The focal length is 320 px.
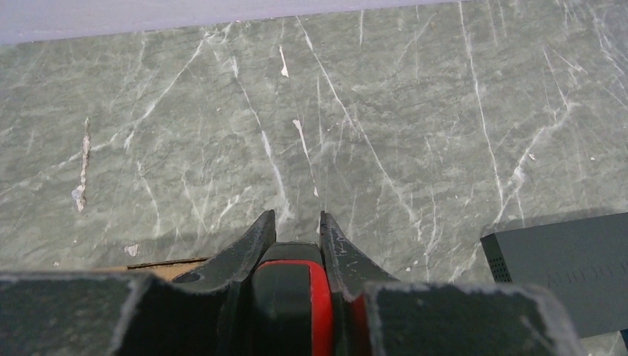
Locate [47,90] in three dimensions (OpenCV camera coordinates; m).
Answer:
(-0.292, -0.099, 0.347)

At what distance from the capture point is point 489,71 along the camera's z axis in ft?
1.359

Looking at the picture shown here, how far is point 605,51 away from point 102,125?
2.162 feet

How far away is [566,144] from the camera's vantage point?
0.380m

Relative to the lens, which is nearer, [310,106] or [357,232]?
[357,232]

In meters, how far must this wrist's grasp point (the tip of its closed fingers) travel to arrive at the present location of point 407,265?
0.197

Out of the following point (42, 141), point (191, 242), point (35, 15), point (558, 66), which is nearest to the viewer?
point (191, 242)

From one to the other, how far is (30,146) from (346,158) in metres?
0.325

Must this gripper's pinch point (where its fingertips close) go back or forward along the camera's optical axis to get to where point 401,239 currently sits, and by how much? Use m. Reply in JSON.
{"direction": "forward", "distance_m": 0.168}

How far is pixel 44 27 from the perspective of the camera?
36.3 centimetres

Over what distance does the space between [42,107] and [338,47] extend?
13.45 inches

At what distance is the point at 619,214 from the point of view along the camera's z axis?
0.323 m

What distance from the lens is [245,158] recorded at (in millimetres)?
337

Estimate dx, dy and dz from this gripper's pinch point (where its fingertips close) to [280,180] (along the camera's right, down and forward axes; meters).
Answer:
(-0.028, -0.017, 0.181)

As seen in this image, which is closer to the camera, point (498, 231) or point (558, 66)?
point (498, 231)

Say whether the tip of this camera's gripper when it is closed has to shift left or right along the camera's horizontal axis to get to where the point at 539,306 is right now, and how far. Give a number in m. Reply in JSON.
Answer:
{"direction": "right", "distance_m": 0.030}

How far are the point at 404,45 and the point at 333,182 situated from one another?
0.722ft

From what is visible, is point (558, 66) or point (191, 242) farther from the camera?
point (558, 66)

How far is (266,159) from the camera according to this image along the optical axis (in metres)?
0.338

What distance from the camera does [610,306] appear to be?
0.935 feet

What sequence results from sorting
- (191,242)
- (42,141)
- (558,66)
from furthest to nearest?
(558,66) > (42,141) > (191,242)

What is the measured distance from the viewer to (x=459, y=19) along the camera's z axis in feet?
1.464

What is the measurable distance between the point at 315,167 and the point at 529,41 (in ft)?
1.195

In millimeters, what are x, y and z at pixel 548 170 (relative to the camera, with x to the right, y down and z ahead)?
(271, -10, 364)

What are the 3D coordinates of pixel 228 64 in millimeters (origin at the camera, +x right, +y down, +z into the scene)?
(-101, -138, 381)

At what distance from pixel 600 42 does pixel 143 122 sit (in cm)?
61.9

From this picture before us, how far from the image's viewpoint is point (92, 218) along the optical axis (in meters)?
0.299
